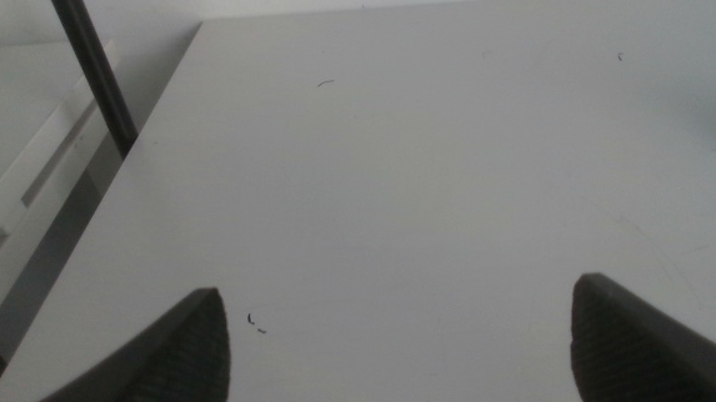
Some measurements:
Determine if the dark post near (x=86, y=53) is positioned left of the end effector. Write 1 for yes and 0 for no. 1
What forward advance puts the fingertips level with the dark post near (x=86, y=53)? 0.319 m
